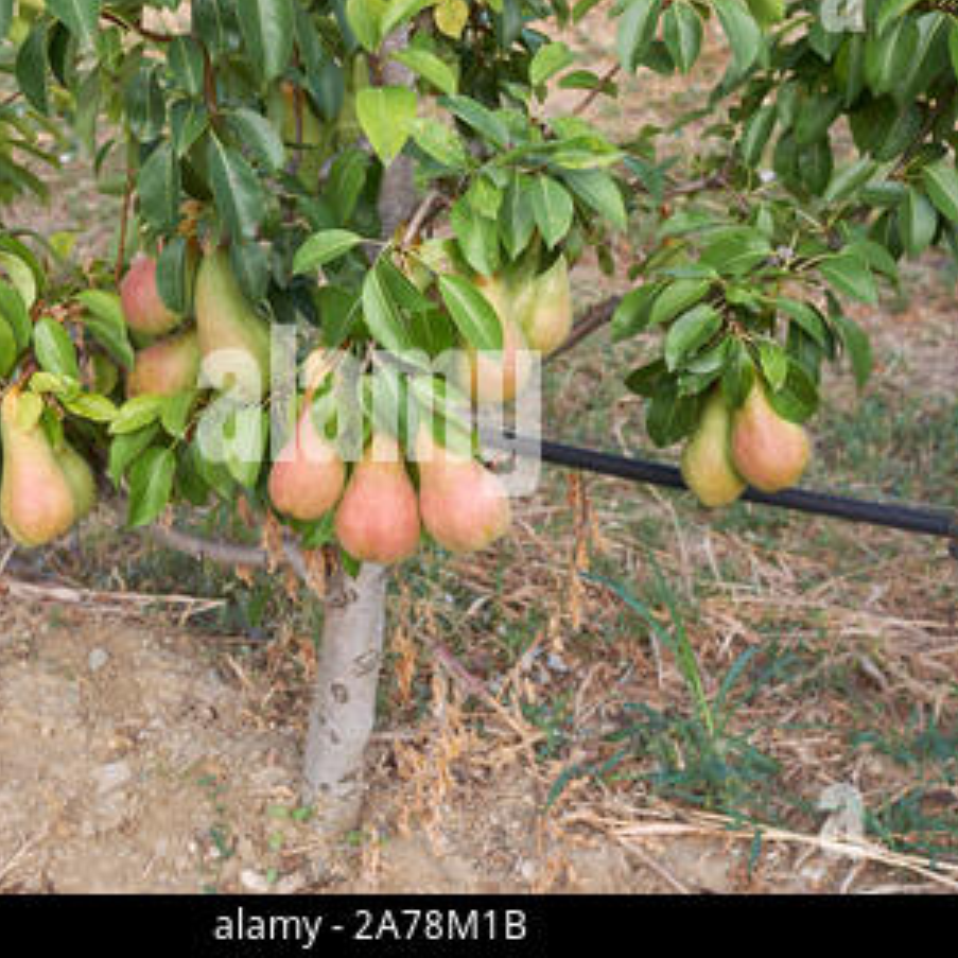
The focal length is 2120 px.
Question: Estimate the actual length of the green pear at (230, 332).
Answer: 10cm

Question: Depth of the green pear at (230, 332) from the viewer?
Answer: 144cm

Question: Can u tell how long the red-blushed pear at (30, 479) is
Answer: 11cm

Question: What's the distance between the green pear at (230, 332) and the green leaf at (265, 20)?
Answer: 23cm

